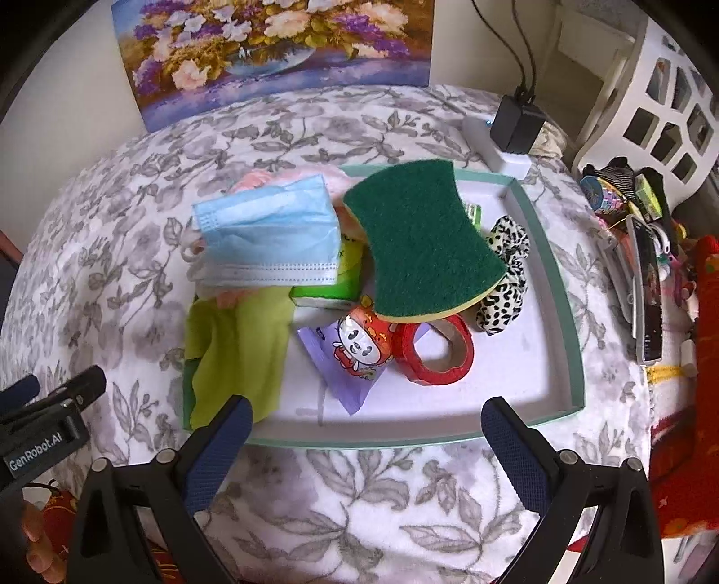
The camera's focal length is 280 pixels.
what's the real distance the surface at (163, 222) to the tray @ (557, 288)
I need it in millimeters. 425
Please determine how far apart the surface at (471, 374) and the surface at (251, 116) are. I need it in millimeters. 475
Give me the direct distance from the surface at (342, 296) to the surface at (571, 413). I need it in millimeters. 194
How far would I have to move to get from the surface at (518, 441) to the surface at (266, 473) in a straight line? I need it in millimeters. 169
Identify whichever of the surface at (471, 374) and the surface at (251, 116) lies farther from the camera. surface at (251, 116)
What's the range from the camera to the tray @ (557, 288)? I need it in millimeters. 194
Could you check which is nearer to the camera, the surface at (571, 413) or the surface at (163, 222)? surface at (571, 413)
